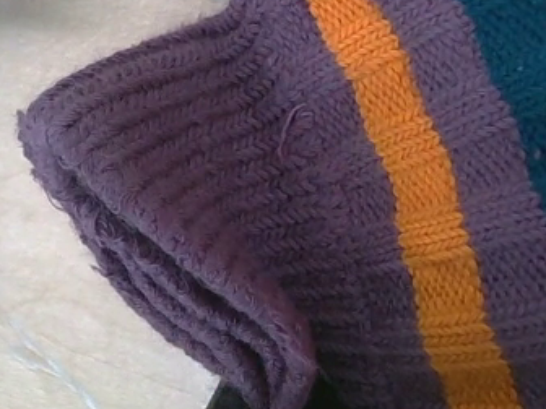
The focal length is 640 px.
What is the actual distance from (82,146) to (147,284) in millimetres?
20

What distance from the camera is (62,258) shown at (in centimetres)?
12.9

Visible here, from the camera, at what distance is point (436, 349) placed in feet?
0.27

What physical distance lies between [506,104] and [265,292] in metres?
0.04

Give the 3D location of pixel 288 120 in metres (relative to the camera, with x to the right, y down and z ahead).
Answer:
(0.002, -0.012, 0.090)

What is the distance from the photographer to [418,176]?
0.268 ft

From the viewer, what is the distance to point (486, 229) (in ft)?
0.25

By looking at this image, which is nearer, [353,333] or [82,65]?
[353,333]

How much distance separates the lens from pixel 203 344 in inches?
3.30

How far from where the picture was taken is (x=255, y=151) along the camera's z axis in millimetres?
90

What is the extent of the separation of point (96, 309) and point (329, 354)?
56mm

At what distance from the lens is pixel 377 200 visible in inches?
3.35

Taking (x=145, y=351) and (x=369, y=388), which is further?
(x=145, y=351)

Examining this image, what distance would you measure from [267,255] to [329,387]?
0.02 meters

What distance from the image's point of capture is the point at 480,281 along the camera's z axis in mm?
78

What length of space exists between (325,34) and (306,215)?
2.5 centimetres

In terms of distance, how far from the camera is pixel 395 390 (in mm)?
87

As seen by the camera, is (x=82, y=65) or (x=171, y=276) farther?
(x=82, y=65)

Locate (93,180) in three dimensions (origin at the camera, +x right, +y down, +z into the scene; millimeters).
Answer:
(-22, -3, 77)

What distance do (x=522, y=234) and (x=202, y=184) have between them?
4.0 centimetres

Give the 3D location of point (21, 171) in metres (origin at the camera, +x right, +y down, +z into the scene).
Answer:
(-0.052, -0.007, 0.133)
